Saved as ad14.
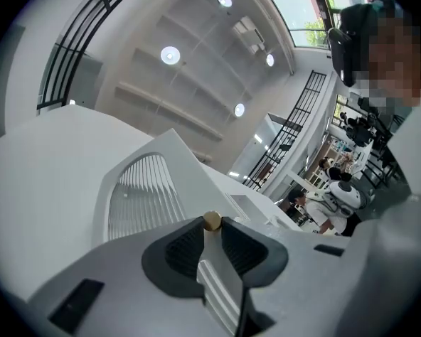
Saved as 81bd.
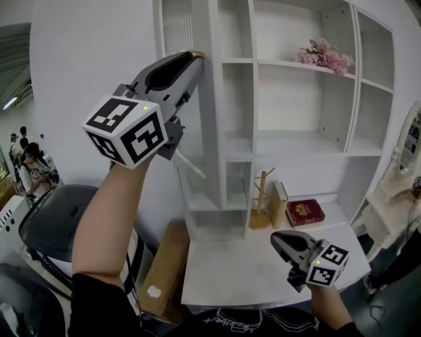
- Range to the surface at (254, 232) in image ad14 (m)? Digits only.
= 0.07
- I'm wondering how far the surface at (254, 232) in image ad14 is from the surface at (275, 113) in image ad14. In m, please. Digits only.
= 6.37
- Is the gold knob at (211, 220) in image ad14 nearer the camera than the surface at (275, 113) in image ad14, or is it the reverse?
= gold knob at (211, 220) in image ad14
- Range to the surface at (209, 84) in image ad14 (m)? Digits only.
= 3.94
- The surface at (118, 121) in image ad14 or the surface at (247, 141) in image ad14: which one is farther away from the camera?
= surface at (247, 141) in image ad14
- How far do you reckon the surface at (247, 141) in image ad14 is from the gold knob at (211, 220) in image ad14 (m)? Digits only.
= 5.90
